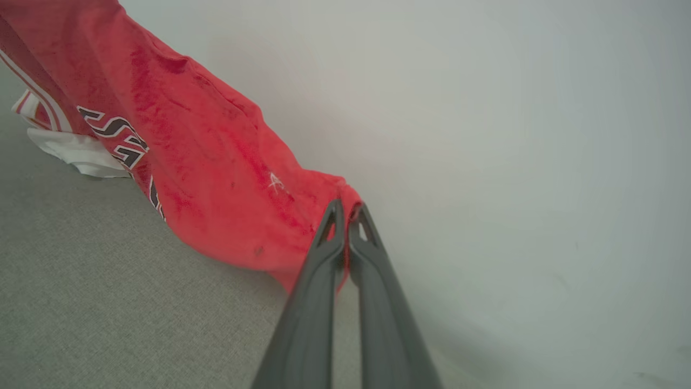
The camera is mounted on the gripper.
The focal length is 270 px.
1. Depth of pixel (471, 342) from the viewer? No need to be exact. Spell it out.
eighteen inches
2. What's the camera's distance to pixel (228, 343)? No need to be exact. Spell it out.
nine inches
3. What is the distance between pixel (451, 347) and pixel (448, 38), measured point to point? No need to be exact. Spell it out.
twenty inches
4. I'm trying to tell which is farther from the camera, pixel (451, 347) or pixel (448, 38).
pixel (451, 347)
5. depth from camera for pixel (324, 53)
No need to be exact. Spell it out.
twelve inches
